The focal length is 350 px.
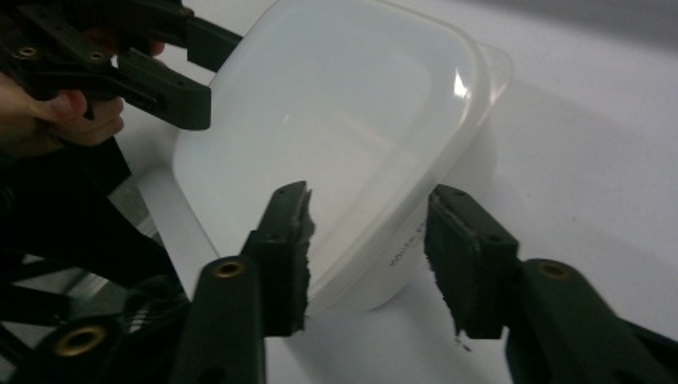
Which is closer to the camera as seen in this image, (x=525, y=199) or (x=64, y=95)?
(x=525, y=199)

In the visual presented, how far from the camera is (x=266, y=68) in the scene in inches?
6.56

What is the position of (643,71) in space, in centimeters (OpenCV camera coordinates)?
(14.1, -5.6, 15.9)

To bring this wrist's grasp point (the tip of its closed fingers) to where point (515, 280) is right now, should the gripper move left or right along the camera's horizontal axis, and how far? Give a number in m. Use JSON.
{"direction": "right", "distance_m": 0.027}

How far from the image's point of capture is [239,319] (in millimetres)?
55

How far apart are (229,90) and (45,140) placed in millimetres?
141

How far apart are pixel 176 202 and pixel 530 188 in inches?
8.77

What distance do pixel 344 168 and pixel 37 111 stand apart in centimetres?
17.9

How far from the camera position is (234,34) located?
0.18 metres

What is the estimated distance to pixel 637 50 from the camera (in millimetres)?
165

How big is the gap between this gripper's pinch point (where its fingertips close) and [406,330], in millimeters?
69

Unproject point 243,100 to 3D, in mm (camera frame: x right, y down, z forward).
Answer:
(-46, -45, 170)

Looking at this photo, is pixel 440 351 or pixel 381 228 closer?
pixel 381 228

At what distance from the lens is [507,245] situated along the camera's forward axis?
70 millimetres

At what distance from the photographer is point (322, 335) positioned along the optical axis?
0.541 feet

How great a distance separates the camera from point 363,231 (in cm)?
11.0

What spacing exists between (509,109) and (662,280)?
0.10m

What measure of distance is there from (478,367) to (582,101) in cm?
13.1

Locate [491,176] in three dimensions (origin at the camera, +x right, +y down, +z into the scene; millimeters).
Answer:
(73, -7, 165)

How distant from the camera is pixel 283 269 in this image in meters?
0.07

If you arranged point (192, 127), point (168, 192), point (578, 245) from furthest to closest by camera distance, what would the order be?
point (168, 192) → point (192, 127) → point (578, 245)

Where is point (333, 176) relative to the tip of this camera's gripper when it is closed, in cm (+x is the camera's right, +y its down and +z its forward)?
(-1.1, -1.2, 0.8)

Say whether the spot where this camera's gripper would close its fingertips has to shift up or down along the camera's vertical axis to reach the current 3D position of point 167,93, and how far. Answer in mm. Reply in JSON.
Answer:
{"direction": "up", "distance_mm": 49}

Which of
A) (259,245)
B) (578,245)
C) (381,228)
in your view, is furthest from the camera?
(578,245)

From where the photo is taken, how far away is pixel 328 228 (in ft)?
0.38

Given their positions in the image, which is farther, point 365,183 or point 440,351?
point 440,351

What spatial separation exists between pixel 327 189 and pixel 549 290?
7.3 cm
